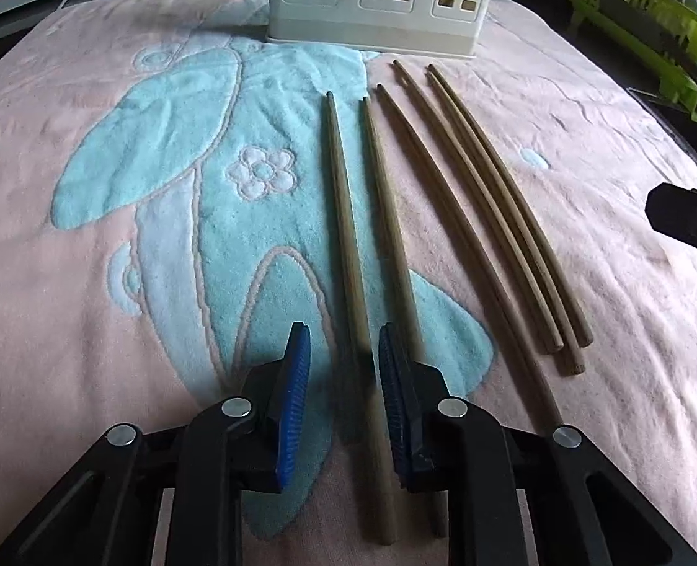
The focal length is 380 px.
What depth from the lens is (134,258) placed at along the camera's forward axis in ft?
0.491

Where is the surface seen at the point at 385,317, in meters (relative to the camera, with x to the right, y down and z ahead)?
(0.015, 0.014, 0.151)

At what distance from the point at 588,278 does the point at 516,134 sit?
11.7 cm

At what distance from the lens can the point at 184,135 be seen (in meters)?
0.195

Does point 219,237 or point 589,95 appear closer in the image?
point 219,237

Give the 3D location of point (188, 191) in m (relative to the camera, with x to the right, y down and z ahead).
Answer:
(-0.079, -0.044, 0.173)

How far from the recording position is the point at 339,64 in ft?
0.837

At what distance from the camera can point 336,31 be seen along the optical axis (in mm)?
266

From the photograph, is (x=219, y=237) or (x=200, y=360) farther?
(x=219, y=237)

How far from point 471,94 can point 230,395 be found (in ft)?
0.853

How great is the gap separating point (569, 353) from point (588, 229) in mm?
89

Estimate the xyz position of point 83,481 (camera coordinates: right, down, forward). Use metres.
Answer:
(-0.050, 0.041, 0.053)

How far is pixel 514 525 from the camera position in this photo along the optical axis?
49 mm

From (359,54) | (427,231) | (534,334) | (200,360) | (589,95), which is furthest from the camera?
(589,95)

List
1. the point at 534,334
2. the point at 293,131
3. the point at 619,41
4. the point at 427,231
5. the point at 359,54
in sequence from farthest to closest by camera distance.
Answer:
the point at 619,41, the point at 359,54, the point at 293,131, the point at 427,231, the point at 534,334

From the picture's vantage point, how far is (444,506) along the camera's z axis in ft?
0.372

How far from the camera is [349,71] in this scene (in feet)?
0.827

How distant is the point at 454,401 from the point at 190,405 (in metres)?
0.090

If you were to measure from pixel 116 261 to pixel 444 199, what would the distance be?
0.527 feet

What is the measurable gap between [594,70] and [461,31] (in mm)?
239

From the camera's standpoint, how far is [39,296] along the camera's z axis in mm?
130

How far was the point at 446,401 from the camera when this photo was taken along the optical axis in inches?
3.21

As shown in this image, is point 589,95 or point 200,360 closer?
point 200,360
